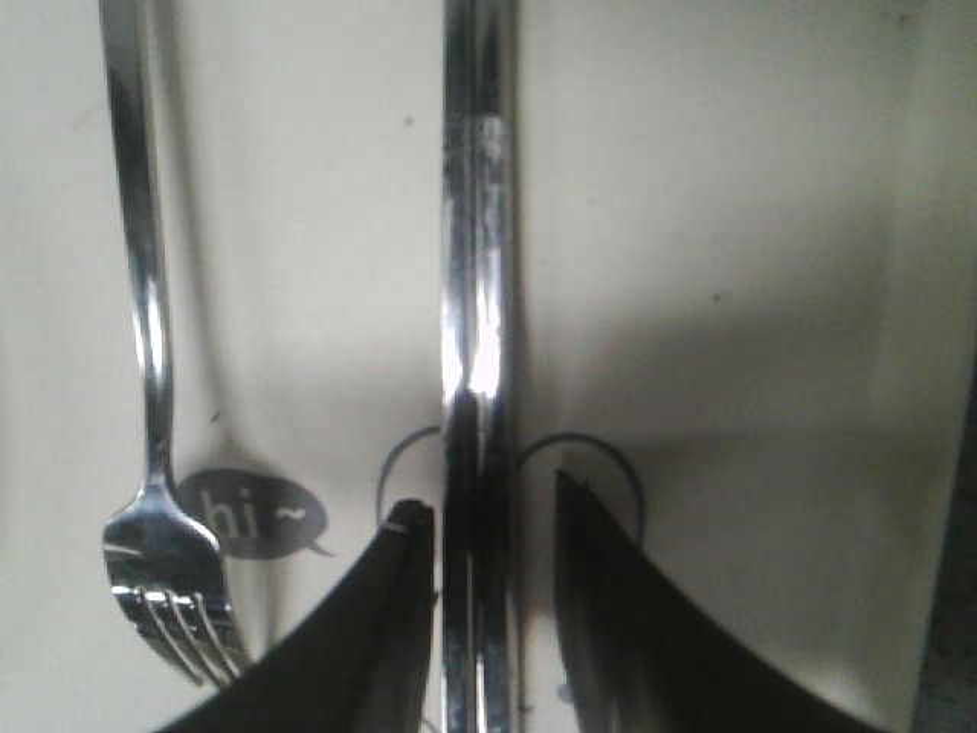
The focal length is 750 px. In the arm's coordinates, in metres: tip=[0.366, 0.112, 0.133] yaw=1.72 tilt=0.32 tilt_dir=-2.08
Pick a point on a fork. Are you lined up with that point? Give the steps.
Fork: pixel (164, 561)
Going straight down, the gripper lands at: (518, 528)
Gap right in the image ~ -0.063 m
Gap up in the image ~ -0.007 m
Image right, in the arm's axes = (cos(yaw), sin(yaw)) = (cos(1.72), sin(1.72)) = (-0.149, 0.989)
Image up, in the arm's axes = (-sin(yaw), cos(yaw)) = (-0.989, -0.149)
Move = gap right * image right + gap up * image up = -0.063 * (-0.149, 0.989) + (-0.007) * (-0.989, -0.149) = (0.016, -0.061) m
Target = tip + move = (0.366, 0.112) + (0.016, -0.061) = (0.382, 0.051) m
Length of the move = sqrt(0.016**2 + (-0.061)**2) = 0.063 m
Lined up (within 0.02 m)? 0.063 >= 0.02, so no
